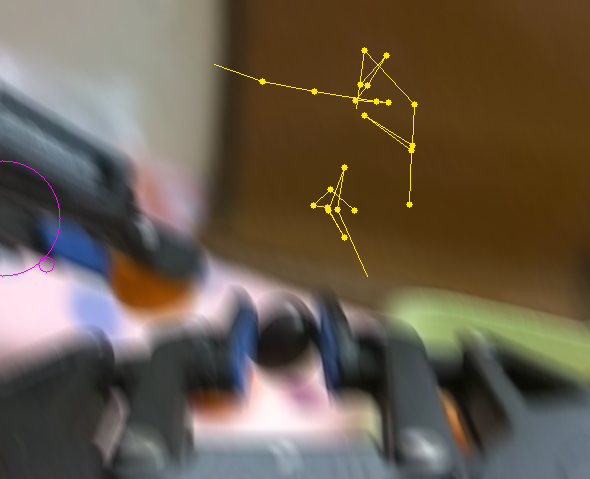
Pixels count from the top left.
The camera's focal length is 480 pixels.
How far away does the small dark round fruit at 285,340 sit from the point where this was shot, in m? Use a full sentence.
Along the camera's viewing axis, the small dark round fruit at 285,340 is 0.132 metres out.
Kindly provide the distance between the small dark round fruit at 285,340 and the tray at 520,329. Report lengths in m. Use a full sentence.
The 3D distance between the small dark round fruit at 285,340 and the tray at 520,329 comes to 0.202 metres.
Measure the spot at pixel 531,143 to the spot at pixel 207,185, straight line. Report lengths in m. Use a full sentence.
The actual distance between the spot at pixel 531,143 and the spot at pixel 207,185 is close to 0.312 metres.
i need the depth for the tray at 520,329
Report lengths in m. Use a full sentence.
Measured from the camera, the tray at 520,329 is 0.273 metres away.
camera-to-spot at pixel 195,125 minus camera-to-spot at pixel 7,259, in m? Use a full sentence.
Relative to the camera, the spot at pixel 195,125 is deeper than the spot at pixel 7,259 by 0.166 metres.
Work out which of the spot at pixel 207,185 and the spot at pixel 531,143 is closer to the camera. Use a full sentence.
Between the spot at pixel 207,185 and the spot at pixel 531,143, the one that comes first in depth is the spot at pixel 531,143.
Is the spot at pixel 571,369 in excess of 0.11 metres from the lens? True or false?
true
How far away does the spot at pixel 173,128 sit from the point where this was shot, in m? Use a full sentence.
In camera coordinates, the spot at pixel 173,128 has a depth of 0.487 metres.
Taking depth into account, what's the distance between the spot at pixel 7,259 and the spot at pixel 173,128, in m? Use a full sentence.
The segment joining the spot at pixel 7,259 and the spot at pixel 173,128 has a length of 0.237 metres.
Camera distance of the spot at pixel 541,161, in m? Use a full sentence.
The camera is separated from the spot at pixel 541,161 by 0.352 metres.
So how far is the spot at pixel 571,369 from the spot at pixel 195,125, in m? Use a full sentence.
The estimated distance from the spot at pixel 195,125 to the spot at pixel 571,369 is 0.405 metres.
